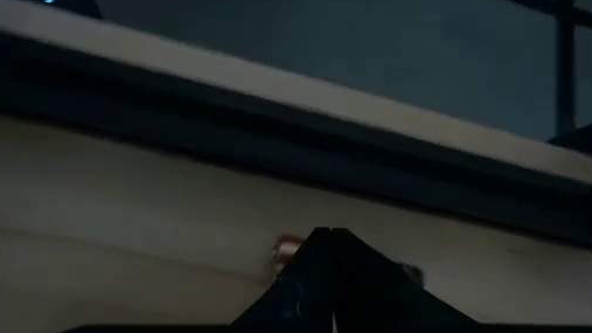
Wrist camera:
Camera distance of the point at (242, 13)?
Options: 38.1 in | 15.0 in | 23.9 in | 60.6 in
23.9 in
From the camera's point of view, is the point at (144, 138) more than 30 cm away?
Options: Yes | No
No
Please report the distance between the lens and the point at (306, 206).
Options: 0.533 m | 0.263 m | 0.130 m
0.130 m
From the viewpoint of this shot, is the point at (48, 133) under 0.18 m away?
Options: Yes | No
Yes
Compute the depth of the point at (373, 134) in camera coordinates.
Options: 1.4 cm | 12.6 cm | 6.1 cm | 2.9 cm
12.6 cm
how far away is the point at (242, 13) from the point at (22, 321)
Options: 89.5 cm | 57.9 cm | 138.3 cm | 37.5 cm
57.9 cm
